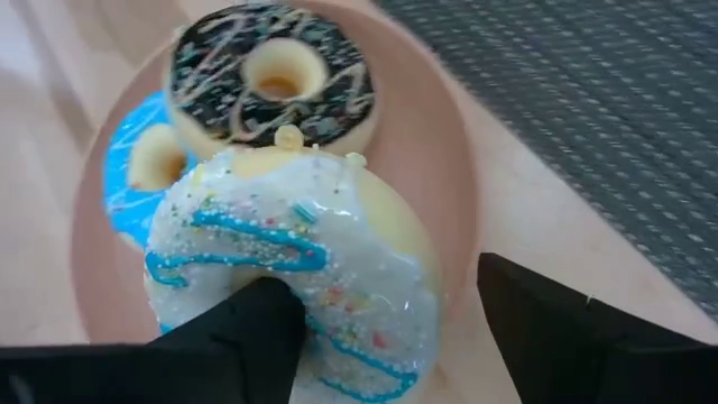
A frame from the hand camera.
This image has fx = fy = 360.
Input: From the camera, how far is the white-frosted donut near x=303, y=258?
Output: 8.2 cm.
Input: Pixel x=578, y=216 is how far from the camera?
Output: 13.5 cm.
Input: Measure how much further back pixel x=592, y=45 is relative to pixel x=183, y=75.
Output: 2.0 cm.
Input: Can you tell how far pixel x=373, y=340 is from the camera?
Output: 9.0 cm.
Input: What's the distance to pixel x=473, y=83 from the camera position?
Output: 15.5 cm.
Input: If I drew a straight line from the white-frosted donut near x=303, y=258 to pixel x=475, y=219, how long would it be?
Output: 8.7 cm.
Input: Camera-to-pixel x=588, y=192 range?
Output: 13.6 cm.
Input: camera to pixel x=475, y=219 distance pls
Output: 14.6 cm.
